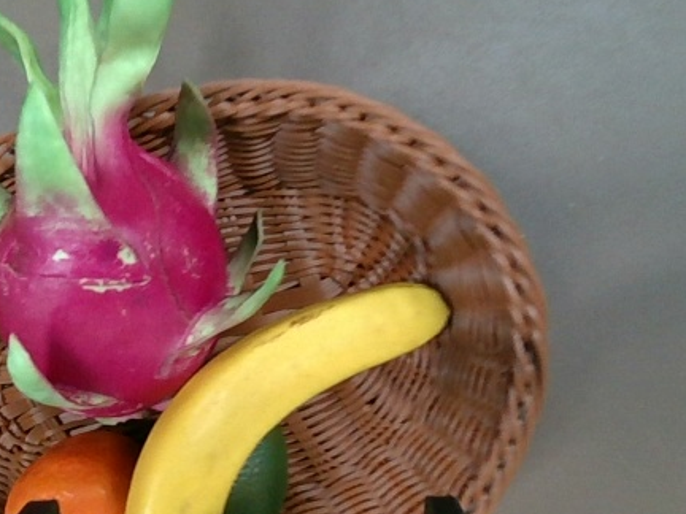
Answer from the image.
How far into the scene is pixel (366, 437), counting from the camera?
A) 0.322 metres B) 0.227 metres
A

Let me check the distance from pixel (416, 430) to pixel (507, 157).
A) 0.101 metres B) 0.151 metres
B

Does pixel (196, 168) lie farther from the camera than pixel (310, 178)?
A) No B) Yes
A

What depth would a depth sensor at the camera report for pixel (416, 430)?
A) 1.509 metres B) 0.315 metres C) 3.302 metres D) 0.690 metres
B

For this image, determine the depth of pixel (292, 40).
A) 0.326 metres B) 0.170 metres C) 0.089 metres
A

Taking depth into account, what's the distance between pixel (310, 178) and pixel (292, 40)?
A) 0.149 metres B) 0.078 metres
B

